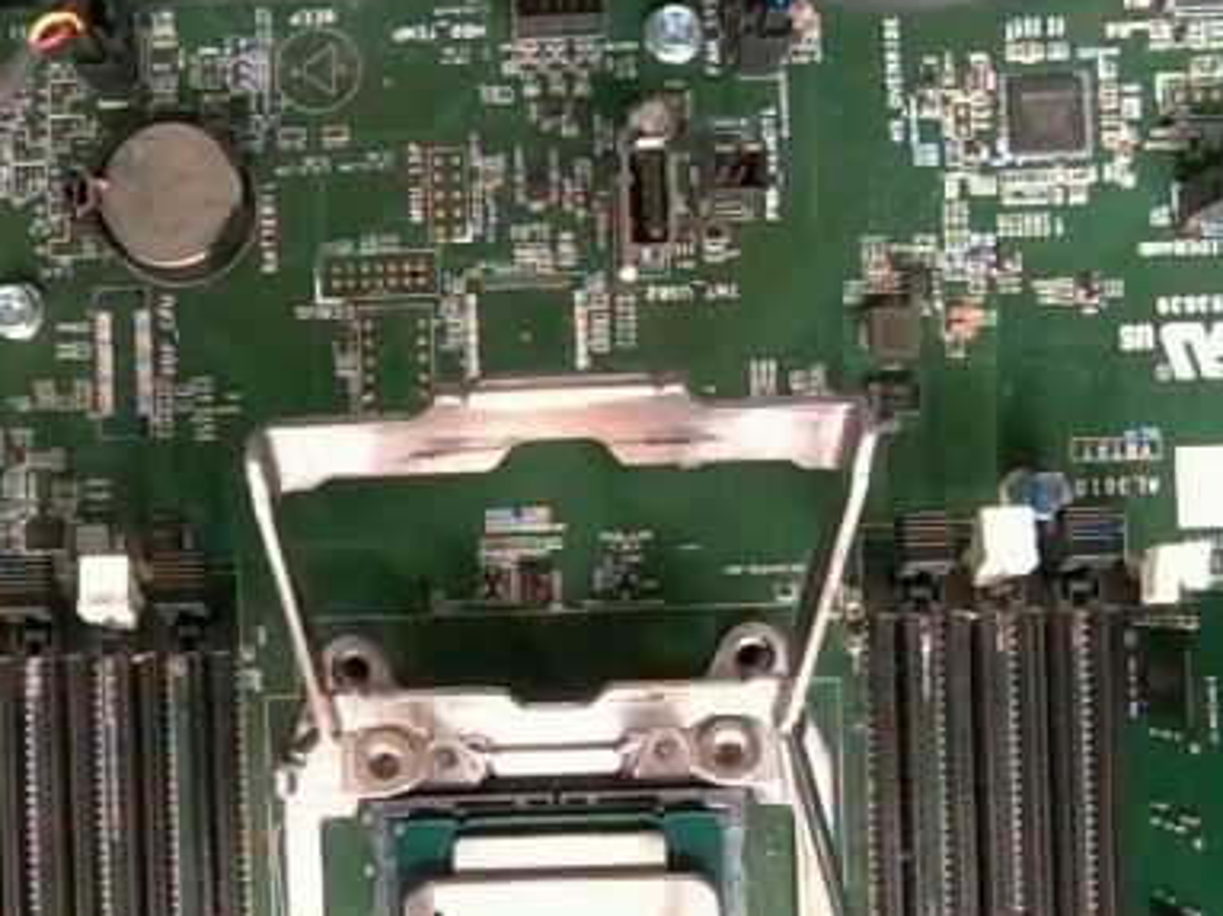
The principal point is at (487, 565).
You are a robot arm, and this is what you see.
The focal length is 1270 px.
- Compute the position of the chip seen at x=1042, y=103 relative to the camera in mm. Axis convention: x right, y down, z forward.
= 78, -65, 175
